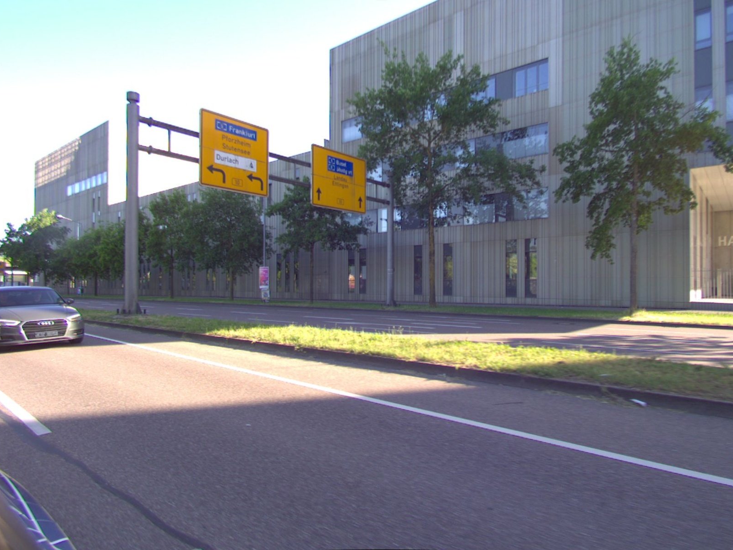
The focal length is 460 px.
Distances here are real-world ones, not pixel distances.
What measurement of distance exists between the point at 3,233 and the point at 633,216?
89743mm

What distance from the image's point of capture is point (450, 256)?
32327 mm

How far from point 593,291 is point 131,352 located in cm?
2414

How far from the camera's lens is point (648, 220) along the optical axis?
20.9 m

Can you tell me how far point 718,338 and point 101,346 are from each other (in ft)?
51.3

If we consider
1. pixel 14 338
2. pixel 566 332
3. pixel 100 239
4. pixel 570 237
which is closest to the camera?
pixel 14 338

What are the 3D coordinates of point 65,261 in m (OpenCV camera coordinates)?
(-41.17, -1.72, 64.36)

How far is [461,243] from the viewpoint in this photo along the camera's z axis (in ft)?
104

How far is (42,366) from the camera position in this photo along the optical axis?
8.39 meters

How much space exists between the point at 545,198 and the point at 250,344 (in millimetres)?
23506

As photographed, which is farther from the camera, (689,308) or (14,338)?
(689,308)

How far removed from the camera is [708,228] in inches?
1453

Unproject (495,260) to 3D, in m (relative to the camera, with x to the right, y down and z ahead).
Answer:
(8.53, -0.95, 29.98)

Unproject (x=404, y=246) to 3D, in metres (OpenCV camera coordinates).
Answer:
(2.94, -2.15, 35.04)

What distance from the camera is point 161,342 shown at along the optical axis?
11474 millimetres

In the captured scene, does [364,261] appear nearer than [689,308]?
No

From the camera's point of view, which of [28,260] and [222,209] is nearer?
[222,209]

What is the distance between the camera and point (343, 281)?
39226mm

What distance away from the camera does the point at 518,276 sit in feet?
94.8

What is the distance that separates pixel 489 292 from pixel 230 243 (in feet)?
76.8

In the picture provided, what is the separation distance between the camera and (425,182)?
30.2 metres

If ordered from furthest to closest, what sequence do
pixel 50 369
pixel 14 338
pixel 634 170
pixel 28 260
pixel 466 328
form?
1. pixel 28 260
2. pixel 634 170
3. pixel 466 328
4. pixel 14 338
5. pixel 50 369

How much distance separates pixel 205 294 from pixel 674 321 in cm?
4806
